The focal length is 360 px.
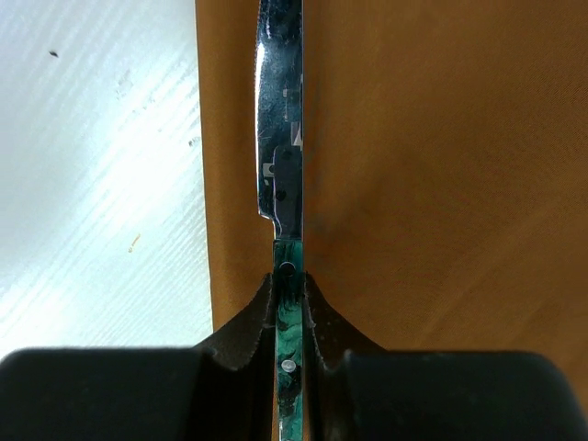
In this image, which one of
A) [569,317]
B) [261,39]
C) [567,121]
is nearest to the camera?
[261,39]

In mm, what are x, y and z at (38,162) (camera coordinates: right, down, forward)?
(-112, -26, 157)

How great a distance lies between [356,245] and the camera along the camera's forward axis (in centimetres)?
16.6

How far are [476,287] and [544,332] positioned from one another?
0.045 meters

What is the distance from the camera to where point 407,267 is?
6.65 inches

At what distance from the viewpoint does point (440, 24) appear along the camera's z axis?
0.463 feet

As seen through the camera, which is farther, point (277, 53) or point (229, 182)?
point (229, 182)

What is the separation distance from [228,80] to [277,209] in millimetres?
57

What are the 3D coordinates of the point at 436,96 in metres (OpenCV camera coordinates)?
(0.060, -0.052, 0.148)

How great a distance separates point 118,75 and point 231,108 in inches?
1.93

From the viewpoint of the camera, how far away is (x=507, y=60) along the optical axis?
0.144 meters

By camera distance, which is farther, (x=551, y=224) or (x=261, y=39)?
(x=551, y=224)

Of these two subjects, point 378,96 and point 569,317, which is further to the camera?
point 569,317

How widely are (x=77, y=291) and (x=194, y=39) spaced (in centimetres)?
13.0

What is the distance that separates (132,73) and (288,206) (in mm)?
85

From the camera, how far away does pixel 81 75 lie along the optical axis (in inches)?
5.80

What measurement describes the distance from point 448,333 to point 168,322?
14.0cm

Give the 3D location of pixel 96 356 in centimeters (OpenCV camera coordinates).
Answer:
(-2.4, 1.6, 4.3)

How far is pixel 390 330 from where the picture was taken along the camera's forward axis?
178 mm

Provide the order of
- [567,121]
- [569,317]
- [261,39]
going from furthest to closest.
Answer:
[569,317]
[567,121]
[261,39]

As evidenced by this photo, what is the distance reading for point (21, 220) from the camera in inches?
6.47

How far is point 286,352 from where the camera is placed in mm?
163

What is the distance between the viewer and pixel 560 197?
0.160m
